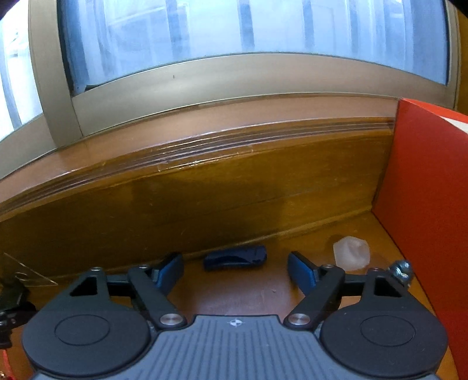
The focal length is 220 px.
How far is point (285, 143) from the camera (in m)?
0.135
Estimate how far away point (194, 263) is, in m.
0.169
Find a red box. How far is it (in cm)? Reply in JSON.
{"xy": [424, 205], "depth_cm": 12.3}
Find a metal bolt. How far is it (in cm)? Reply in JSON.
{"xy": [401, 272], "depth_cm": 11.6}
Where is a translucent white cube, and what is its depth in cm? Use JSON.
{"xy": [351, 253], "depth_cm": 15.0}
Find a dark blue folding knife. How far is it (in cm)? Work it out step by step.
Pixel: (235, 258)
Opposite edges: (203, 260), (267, 255)
Apparent span = √((267 - 203)² + (260 - 255)²) = 64 px
Actual span ≈ 4.9 cm
Distance = focal length · actual span / apparent span = 220 · 4.9 / 64 = 16.8 cm
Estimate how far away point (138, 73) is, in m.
0.171
